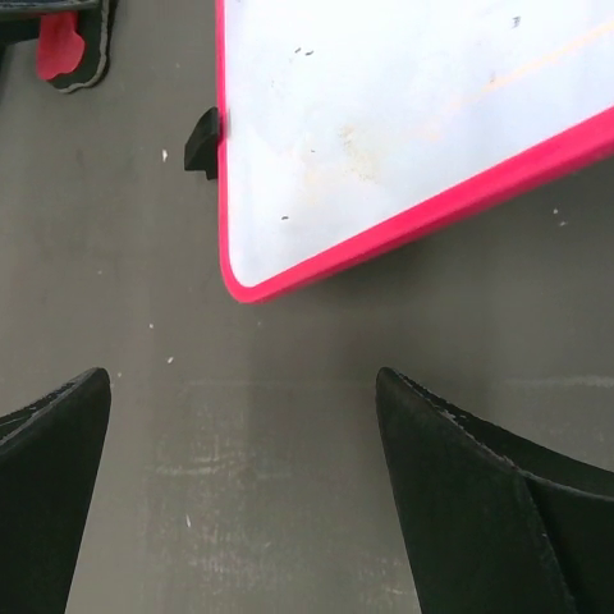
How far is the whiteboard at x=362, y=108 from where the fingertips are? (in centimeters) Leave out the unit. 8
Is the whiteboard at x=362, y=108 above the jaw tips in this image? yes
